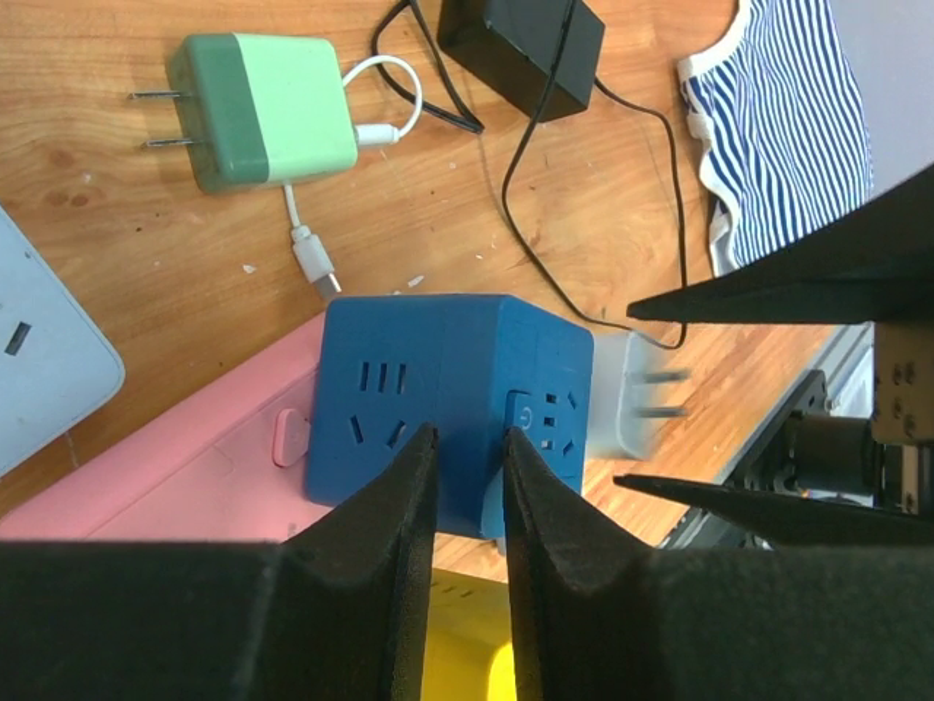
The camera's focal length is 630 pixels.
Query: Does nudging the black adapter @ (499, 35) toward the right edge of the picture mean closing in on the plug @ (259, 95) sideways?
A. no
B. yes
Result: A. no
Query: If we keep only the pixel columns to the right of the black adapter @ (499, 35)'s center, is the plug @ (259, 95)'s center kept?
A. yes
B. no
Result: B. no
